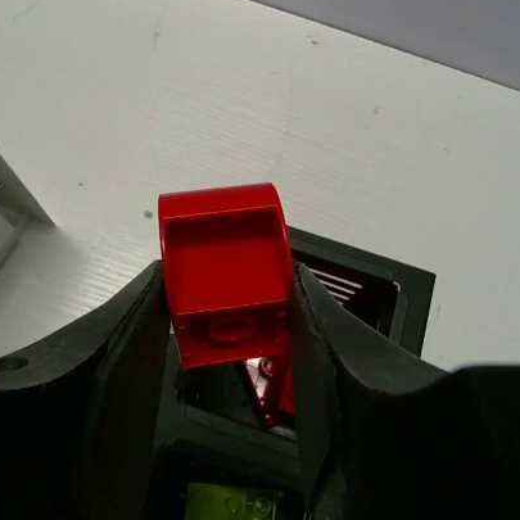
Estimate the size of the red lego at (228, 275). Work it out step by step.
True span ≈ 5.0 cm
Endpoints: (216, 189), (240, 360)
Span in the image = √((240 - 216)² + (360 - 189)²) = 173 px
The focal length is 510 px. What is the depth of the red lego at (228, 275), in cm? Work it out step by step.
Distance = focal length × true span / span in the image = 510 × 5.0 / 173 = 14.7 cm
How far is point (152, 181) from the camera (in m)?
0.37
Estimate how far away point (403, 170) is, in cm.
39.0
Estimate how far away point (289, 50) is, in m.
0.42
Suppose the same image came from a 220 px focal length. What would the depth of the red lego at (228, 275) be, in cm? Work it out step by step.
Distance = focal length × true span / span in the image = 220 × 5.0 / 173 = 6.4 cm
